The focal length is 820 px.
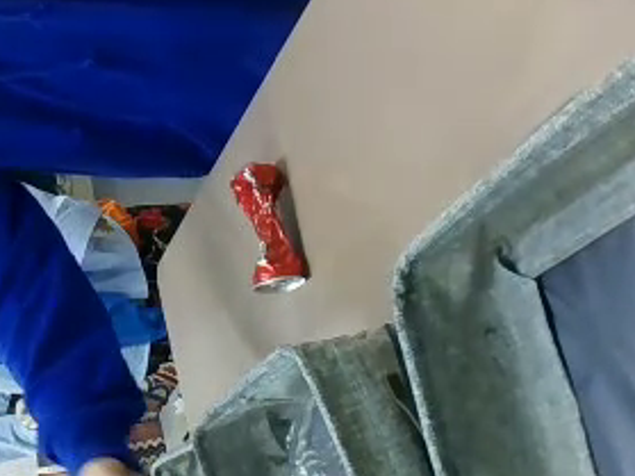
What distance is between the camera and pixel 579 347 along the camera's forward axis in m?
0.459

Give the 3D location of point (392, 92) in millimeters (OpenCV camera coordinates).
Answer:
(59, -115, 637)

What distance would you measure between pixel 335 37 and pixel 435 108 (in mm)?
158

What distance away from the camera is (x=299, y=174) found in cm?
79.8

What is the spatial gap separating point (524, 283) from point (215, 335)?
0.640 metres

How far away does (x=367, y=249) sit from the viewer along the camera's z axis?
69.2cm

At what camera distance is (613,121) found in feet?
1.153

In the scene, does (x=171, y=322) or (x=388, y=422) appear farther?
(x=171, y=322)

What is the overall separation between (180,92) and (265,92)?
122 millimetres

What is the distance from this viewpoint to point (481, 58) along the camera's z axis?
0.531 m

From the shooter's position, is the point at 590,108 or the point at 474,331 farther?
the point at 474,331

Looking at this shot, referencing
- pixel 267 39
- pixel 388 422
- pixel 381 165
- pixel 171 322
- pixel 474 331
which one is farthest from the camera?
pixel 171 322

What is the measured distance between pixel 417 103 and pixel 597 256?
0.213 meters

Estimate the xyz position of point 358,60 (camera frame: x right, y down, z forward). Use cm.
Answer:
(3.5, -15.0, 67.9)

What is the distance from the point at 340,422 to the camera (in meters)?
0.552

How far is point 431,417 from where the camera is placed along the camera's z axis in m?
0.467

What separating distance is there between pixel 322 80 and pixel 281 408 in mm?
329

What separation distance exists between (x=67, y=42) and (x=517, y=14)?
512mm

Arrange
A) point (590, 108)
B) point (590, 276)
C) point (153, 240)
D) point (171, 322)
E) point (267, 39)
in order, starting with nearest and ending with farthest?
1. point (590, 108)
2. point (590, 276)
3. point (267, 39)
4. point (171, 322)
5. point (153, 240)

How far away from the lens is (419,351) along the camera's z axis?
482 mm

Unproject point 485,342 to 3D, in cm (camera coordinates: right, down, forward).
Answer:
(10.6, 6.4, 50.6)

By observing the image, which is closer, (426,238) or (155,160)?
(426,238)

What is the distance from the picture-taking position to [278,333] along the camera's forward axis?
2.884 feet
